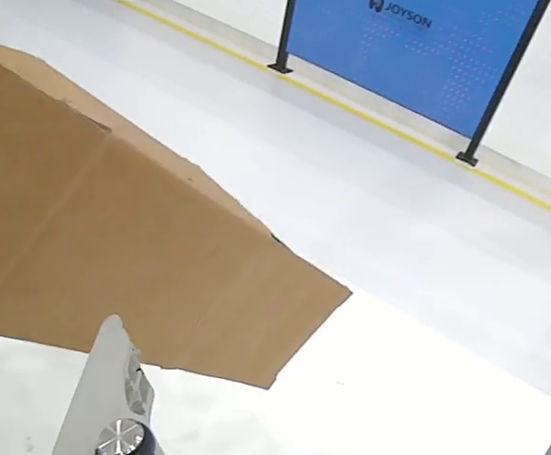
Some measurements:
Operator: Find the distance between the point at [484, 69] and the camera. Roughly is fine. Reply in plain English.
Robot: The distance from the camera to the point at [484, 69] is 261 cm.
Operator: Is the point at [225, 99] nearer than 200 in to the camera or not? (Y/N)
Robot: Y
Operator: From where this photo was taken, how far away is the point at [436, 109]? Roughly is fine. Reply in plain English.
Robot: From the lens, the point at [436, 109] is about 288 cm away.
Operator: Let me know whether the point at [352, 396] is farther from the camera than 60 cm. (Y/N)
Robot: N
